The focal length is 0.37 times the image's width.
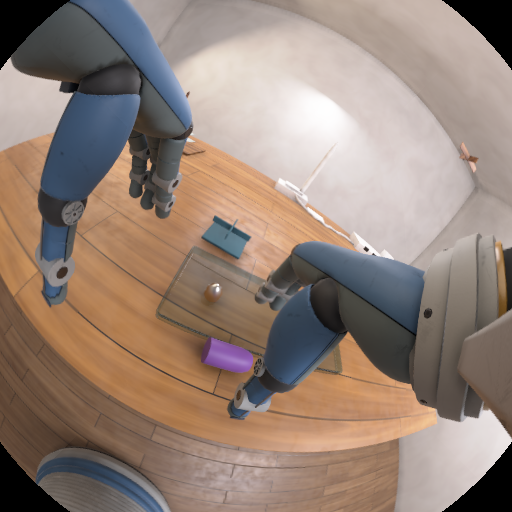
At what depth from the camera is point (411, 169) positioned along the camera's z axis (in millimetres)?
1586

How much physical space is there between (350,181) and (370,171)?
283mm

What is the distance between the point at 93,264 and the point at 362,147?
7.715 feet

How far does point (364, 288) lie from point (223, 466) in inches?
45.06

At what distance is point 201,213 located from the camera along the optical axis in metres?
0.54

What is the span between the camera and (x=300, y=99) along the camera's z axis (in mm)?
1490

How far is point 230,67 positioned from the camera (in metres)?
1.36

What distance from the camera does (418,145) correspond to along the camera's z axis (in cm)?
139.2

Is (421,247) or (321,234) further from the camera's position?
(421,247)

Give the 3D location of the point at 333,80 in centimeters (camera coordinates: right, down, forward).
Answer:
(81.2, -184.0, 127.4)

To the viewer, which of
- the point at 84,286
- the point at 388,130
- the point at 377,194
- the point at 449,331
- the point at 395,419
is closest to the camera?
the point at 449,331

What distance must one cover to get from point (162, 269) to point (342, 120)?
2.18m

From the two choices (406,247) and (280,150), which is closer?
(280,150)

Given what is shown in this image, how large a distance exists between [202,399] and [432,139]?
2938mm

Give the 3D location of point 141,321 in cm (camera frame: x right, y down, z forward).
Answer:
(-18.3, 10.5, 25.5)

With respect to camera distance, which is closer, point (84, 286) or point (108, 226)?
point (84, 286)

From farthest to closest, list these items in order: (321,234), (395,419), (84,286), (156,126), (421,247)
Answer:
(421,247) → (321,234) → (395,419) → (84,286) → (156,126)

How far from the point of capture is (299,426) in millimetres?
243

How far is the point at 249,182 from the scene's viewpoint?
95.7 centimetres

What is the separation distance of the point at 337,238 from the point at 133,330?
1.12 meters

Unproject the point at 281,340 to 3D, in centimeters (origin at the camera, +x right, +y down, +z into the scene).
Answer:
(1.7, 5.6, 11.7)

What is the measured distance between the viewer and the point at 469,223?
53.65 inches

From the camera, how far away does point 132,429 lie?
474 mm
